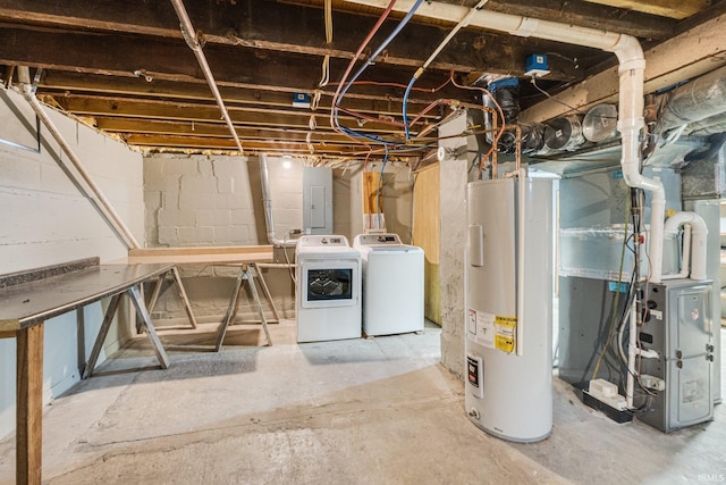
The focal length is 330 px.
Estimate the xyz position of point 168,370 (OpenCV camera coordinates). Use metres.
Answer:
(-1.63, 1.07, 2.75)

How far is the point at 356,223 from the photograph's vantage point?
4457 mm

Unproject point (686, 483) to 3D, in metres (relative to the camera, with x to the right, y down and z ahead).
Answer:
(1.52, 1.13, 1.55)

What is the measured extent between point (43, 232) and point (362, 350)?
105 inches

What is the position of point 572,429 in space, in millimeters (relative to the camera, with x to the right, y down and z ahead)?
(1251, 1119, 1968)

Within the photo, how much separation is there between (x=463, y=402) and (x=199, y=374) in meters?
2.07

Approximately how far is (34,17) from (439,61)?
6.29ft

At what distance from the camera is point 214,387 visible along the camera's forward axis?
2.47 meters

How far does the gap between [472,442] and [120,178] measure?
394 centimetres

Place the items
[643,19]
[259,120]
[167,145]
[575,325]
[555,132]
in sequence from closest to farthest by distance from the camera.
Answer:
[643,19] < [555,132] < [575,325] < [259,120] < [167,145]

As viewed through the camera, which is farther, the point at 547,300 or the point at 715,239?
the point at 715,239

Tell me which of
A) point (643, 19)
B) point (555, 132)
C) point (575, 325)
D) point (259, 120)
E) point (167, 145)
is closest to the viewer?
point (643, 19)

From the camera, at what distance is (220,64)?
2.00m

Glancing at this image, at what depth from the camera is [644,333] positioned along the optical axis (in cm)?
201

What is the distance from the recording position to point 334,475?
1608mm

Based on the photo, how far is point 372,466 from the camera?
1669 mm

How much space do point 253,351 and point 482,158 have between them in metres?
2.67

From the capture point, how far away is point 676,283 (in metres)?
1.95

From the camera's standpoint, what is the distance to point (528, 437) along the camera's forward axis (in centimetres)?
184

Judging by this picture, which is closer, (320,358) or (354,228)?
(320,358)

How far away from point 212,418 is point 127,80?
7.49 feet

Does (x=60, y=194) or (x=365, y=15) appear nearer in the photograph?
(x=365, y=15)

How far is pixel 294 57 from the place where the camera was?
83.1 inches
